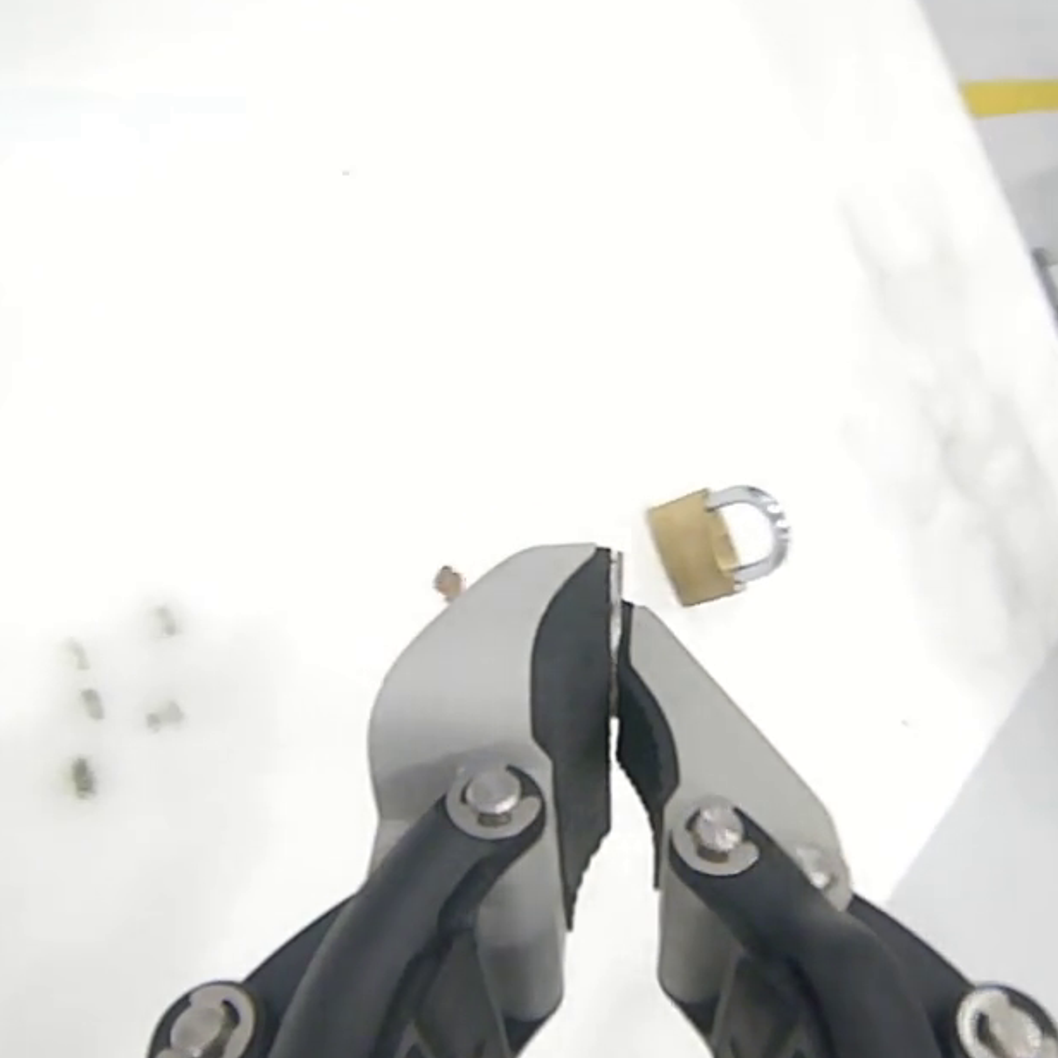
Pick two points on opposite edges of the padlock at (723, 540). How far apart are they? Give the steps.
Physical span ~ 4.4 cm
Opposite edges: (705, 489), (742, 592)
Span in pixels = sqrt((742 - 705)**2 + (592 - 489)**2) = 109 px
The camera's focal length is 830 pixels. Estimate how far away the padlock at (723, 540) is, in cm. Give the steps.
Depth = focal length * physical span / span in pixels = 830 * 4.4 / 109 = 33.5 cm
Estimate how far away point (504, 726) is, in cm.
9.8
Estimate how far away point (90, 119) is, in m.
0.236
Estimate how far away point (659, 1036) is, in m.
0.310
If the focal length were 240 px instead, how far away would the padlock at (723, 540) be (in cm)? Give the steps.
Depth = focal length * physical span / span in pixels = 240 * 4.4 / 109 = 9.7 cm
